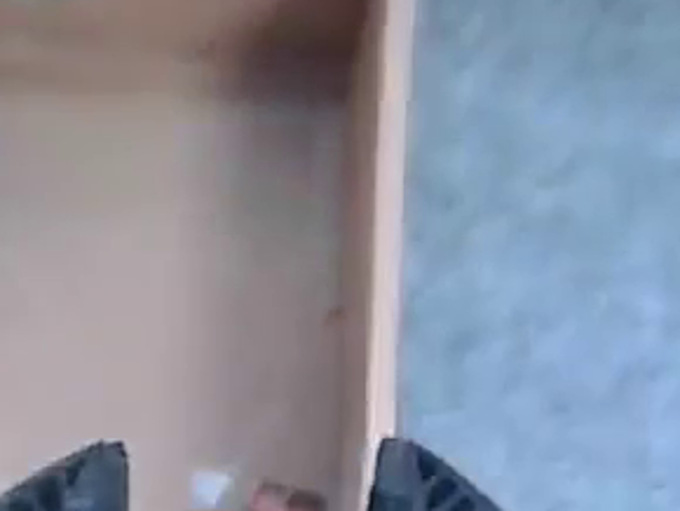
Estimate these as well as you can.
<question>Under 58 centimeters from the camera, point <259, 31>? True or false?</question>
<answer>true</answer>
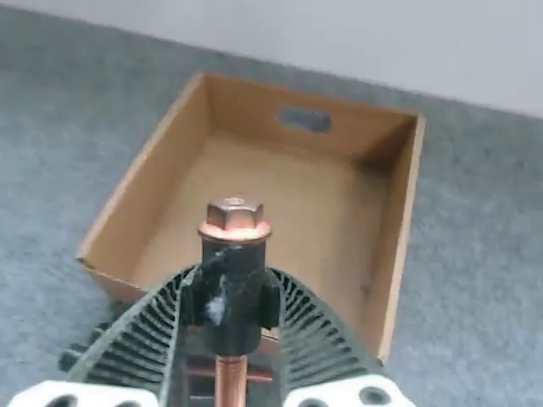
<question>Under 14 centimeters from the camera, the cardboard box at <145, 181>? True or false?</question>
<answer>false</answer>
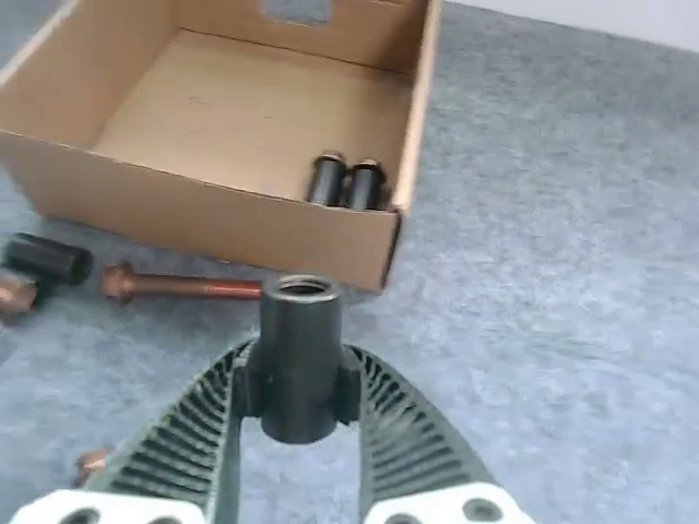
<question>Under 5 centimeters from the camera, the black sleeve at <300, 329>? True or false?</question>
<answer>false</answer>
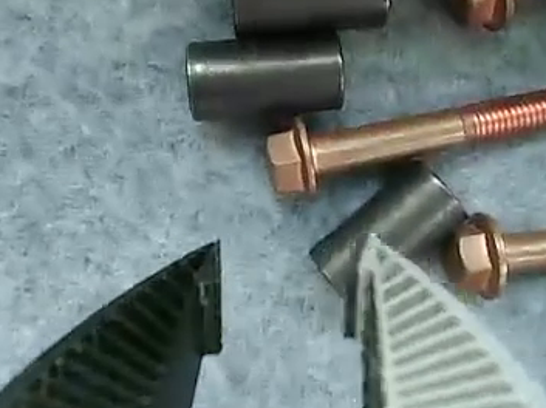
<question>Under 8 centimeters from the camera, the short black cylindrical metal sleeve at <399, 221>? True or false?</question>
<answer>false</answer>
